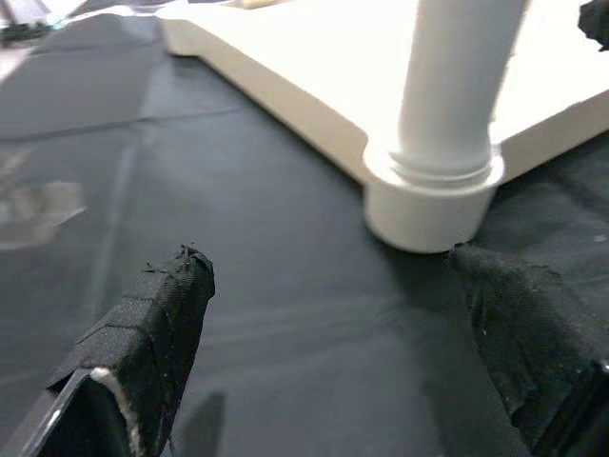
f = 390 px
| sensor-to-spot at (49,139) distance | 0.278 m. |
| the spot at (153,134) distance from lens | 0.272 m. |
| estimated depth of the spot at (557,260) | 0.162 m. |
| Euclidean the spot at (49,139)–the spot at (557,260) | 0.326 m. |
| the spot at (259,243) depth value | 0.183 m. |
| the spot at (525,391) depth (from camera) | 0.073 m. |
